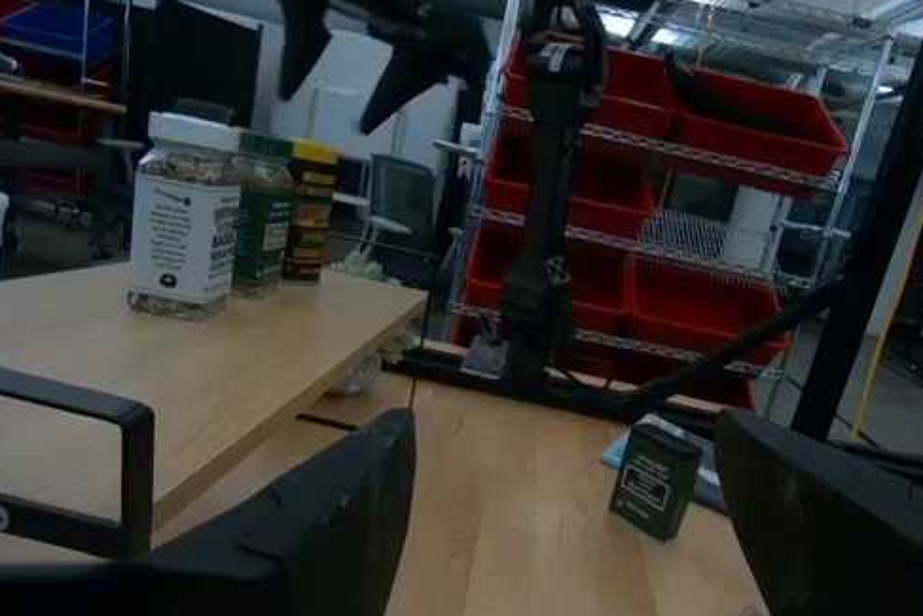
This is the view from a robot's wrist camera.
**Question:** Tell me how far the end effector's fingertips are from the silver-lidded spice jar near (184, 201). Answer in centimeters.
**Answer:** 29.2 cm

